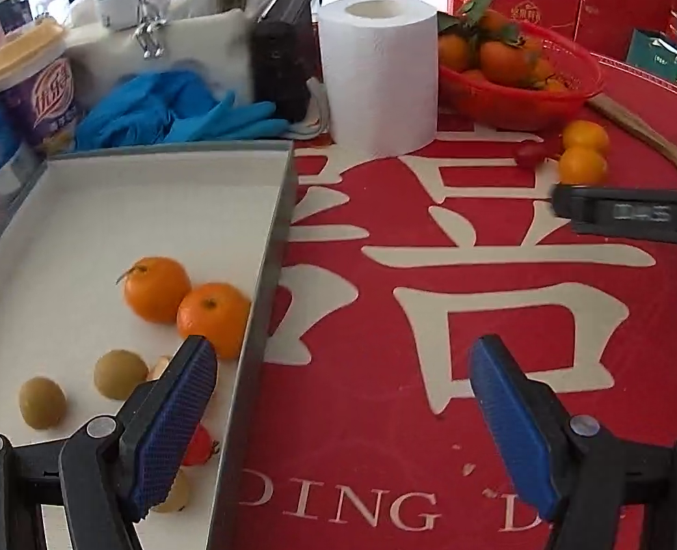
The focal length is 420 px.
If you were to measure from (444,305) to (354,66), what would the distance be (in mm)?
152

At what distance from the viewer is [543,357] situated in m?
0.188

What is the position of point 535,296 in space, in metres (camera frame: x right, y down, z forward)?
(0.106, 0.013, 0.210)

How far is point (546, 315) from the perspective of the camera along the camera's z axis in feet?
0.662

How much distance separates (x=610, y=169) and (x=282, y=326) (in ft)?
0.871

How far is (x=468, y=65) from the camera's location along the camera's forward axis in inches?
11.22

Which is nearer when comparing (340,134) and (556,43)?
(340,134)

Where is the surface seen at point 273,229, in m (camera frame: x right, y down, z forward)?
(-0.033, -0.022, 0.209)

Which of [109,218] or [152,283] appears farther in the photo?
[109,218]

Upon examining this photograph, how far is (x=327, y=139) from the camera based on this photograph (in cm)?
30.5

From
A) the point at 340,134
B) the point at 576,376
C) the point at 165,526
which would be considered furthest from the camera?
the point at 340,134

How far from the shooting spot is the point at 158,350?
7.98 inches

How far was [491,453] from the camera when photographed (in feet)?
0.538

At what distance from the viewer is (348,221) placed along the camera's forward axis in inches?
9.94

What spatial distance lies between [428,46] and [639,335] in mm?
215

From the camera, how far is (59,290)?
0.229 m

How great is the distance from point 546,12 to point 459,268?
1.374m

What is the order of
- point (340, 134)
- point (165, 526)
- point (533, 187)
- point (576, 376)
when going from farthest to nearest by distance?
point (340, 134)
point (533, 187)
point (576, 376)
point (165, 526)

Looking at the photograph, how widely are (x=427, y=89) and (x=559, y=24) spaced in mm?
1314

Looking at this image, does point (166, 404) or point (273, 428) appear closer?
point (166, 404)

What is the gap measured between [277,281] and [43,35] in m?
0.254

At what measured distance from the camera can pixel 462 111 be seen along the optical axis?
0.302 metres

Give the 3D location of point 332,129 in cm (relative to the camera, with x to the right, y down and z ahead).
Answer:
(-0.5, -10.6, 29.5)
